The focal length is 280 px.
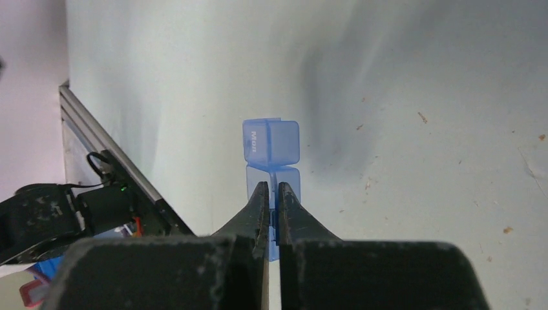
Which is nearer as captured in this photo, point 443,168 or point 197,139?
point 443,168

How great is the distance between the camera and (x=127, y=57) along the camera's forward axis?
353mm

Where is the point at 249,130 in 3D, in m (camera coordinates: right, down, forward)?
(-0.015, -0.015, 0.159)

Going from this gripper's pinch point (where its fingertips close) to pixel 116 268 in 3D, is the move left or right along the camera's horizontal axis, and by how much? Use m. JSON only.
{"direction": "left", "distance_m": 0.018}

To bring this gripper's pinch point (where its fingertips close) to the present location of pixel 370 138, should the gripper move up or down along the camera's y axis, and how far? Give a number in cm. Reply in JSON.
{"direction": "up", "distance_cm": 2.8}

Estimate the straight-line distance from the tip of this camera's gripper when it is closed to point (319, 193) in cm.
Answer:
7.0

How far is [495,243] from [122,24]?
1.389 ft

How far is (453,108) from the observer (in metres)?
0.145

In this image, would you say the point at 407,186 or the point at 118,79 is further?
the point at 118,79

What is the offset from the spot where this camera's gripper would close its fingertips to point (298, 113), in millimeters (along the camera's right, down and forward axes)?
(17, -49, 57)

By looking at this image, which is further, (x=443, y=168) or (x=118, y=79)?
(x=118, y=79)

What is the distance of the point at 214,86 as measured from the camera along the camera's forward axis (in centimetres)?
25.9

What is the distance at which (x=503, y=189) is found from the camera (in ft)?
0.455

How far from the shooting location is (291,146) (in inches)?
5.94

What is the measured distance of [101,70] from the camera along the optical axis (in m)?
0.410

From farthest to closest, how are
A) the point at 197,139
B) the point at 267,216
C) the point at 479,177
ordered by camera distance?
the point at 197,139 > the point at 479,177 > the point at 267,216

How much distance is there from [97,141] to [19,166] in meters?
0.257

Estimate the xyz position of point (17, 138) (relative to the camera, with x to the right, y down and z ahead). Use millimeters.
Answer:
(-512, -35, 544)

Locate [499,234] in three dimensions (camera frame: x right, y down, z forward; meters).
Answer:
(0.117, 0.041, 0.144)

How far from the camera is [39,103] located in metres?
0.535

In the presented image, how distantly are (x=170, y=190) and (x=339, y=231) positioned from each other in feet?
0.768

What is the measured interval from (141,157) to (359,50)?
0.330m

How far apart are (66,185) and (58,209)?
0.044 m

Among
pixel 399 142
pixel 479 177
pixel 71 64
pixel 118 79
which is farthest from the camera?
pixel 71 64

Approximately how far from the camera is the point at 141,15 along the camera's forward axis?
1.029 ft

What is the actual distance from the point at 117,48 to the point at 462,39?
1.277 feet

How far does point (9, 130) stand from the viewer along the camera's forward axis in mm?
528
